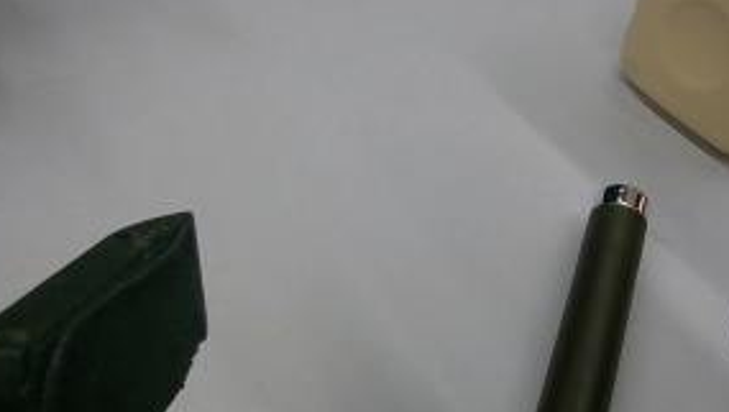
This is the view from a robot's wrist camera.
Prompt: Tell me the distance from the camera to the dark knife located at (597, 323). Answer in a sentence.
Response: Its depth is about 15.4 centimeters.

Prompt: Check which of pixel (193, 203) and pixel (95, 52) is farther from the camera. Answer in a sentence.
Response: Pixel (95, 52) is deeper.

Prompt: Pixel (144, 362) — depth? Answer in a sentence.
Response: That's 7.2 centimeters.

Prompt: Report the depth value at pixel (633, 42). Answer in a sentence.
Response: Its depth is about 21.8 centimeters.

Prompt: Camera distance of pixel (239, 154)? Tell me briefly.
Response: Estimated at 23.5 centimeters.

